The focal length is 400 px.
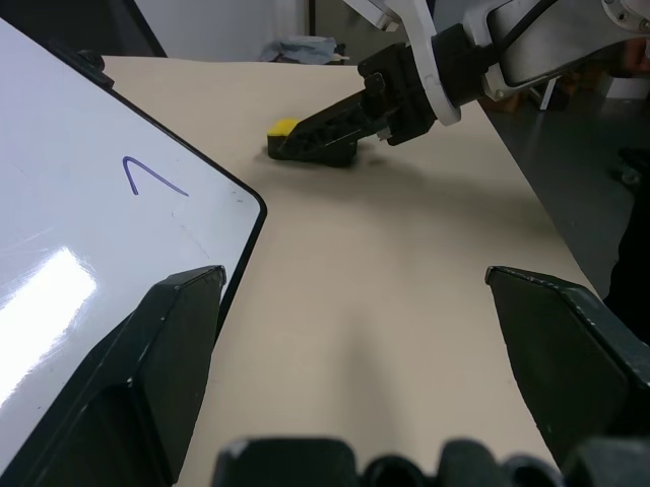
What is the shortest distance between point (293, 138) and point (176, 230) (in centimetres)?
14.0

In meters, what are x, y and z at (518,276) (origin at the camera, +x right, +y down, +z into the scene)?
(0.043, 0.007, 0.089)

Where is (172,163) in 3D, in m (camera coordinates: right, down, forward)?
(-0.081, -0.043, 0.211)

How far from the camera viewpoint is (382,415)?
0.15m

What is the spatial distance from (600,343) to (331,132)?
0.792 ft

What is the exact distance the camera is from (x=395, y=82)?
0.25 m

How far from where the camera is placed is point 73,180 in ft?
0.53

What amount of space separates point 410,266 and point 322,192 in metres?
0.09

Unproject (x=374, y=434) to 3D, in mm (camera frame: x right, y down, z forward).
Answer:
(18, 69, 146)

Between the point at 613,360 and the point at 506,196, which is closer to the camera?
the point at 613,360

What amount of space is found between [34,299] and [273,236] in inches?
5.30

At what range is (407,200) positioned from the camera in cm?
27.9

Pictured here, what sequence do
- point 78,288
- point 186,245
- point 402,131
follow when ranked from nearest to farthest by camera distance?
point 78,288 → point 186,245 → point 402,131

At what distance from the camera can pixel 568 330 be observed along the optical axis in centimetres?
7.0

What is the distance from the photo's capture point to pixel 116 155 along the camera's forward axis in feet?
0.61

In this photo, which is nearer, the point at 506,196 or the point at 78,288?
the point at 78,288

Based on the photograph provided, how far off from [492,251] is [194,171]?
0.580ft

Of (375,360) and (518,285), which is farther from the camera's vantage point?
(375,360)

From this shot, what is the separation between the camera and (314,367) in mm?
169

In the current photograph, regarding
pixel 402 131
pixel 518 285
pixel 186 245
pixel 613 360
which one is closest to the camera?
pixel 613 360

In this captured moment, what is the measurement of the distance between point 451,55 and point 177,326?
223mm

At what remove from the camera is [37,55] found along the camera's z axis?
19.1cm

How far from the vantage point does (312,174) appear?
0.30 metres
